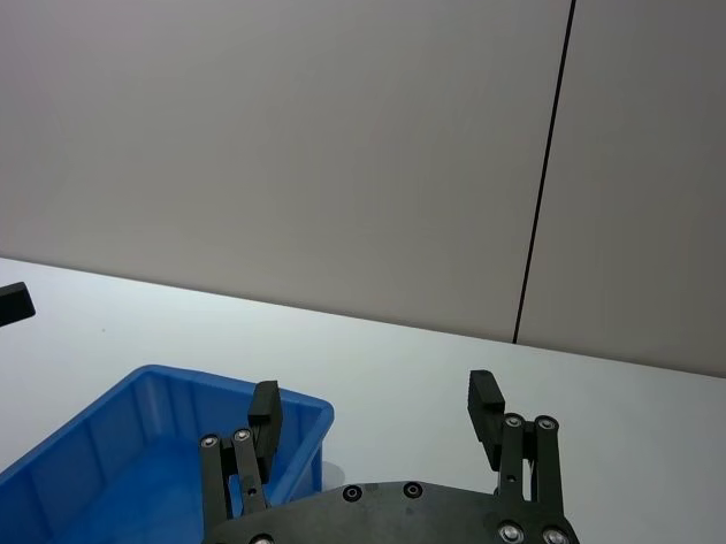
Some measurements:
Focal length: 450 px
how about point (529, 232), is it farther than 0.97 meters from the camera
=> Nope
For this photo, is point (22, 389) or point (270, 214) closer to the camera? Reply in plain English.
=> Point (22, 389) is closest.
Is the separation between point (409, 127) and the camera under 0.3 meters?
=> Nope
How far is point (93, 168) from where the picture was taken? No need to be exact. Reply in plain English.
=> The camera is 0.65 meters from point (93, 168).
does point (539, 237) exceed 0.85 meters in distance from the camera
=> Nope
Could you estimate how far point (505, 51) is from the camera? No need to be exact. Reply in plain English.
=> Roughly 0.46 meters from the viewpoint.
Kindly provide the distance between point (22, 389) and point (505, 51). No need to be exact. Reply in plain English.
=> That's roughly 0.61 meters.
